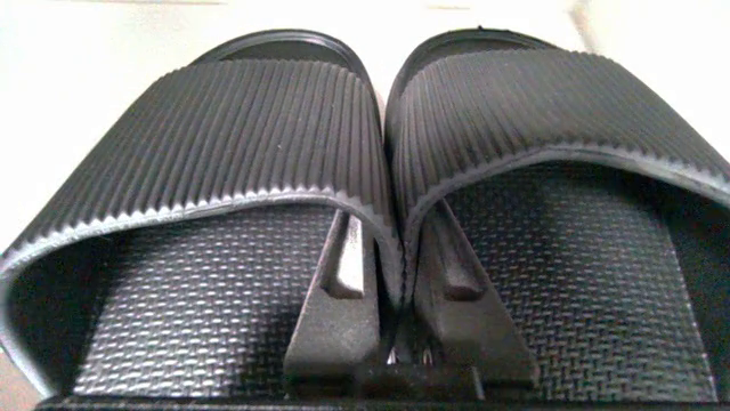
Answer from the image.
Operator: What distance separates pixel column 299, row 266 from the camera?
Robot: 12.8 centimetres
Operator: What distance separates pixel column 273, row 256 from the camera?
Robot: 12.9 centimetres
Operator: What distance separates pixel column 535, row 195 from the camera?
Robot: 14.3 centimetres
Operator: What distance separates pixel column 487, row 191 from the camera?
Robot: 14.2 centimetres
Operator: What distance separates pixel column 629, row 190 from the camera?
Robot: 14.5 centimetres
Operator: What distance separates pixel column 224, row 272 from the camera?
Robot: 12.5 centimetres
